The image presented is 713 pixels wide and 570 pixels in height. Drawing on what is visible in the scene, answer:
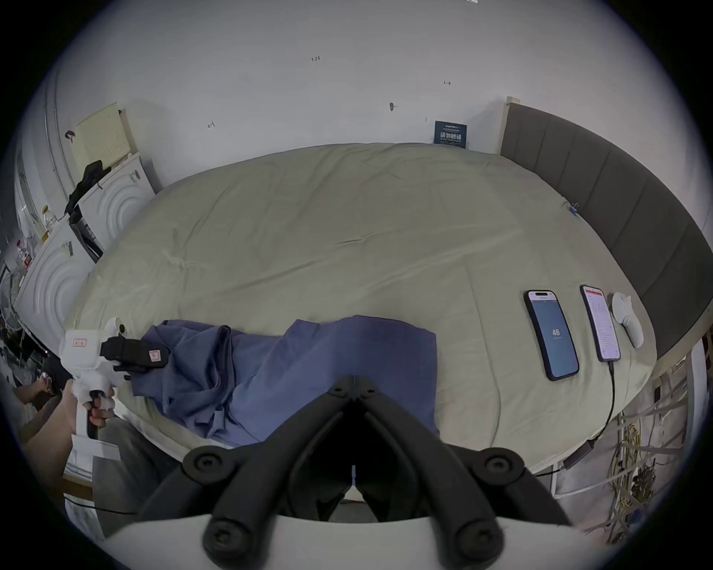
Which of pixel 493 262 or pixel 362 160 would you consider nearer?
pixel 493 262

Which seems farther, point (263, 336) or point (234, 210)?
point (234, 210)

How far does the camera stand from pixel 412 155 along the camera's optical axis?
663mm

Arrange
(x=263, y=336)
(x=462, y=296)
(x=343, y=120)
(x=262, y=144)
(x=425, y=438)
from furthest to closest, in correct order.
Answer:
(x=262, y=144), (x=343, y=120), (x=462, y=296), (x=263, y=336), (x=425, y=438)

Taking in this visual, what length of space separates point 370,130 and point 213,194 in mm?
770

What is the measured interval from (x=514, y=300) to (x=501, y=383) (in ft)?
0.44

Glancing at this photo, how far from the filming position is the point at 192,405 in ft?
0.59

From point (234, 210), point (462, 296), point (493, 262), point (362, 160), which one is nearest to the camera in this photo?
point (462, 296)

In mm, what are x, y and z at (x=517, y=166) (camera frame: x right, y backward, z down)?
(658, -609, -488)

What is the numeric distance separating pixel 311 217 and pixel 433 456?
43.3 centimetres

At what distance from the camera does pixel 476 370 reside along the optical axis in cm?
21.3

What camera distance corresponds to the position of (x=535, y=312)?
0.24m

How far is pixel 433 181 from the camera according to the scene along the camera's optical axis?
49.9cm

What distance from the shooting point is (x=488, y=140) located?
0.81m

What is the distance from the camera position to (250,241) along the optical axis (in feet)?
1.25

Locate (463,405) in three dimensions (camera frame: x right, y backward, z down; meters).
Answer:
(0.118, -0.191, 0.132)

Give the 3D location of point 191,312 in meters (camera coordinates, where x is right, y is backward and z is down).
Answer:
(-0.277, -0.282, 0.045)

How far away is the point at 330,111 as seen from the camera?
0.79m

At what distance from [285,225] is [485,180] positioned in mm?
580

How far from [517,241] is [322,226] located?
0.40 metres

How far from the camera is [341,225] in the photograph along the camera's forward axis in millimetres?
391

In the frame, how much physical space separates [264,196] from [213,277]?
0.29 m

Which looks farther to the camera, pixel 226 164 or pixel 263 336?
pixel 226 164
